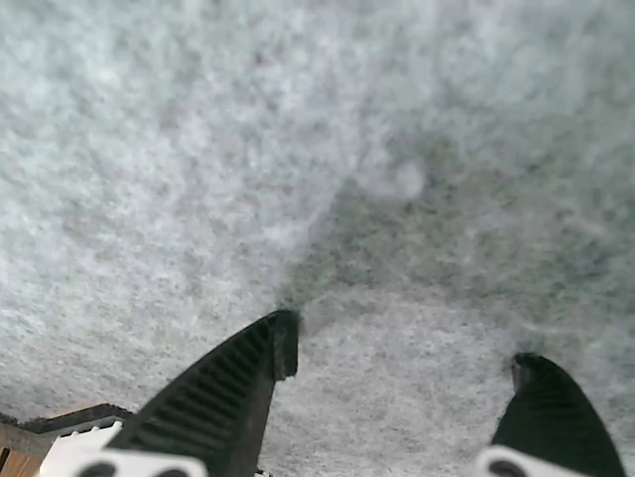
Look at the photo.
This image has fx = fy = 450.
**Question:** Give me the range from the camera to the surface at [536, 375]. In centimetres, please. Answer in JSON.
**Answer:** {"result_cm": 10.8}

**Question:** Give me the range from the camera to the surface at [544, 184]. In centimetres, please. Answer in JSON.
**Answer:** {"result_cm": 9.1}

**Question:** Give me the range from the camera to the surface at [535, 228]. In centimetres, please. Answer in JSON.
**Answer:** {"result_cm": 9.7}

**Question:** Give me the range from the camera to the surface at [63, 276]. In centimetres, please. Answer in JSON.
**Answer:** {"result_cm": 12.8}

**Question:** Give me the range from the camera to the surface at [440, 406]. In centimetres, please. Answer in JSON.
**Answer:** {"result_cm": 14.0}

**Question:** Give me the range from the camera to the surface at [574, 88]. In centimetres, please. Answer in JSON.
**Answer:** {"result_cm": 7.9}

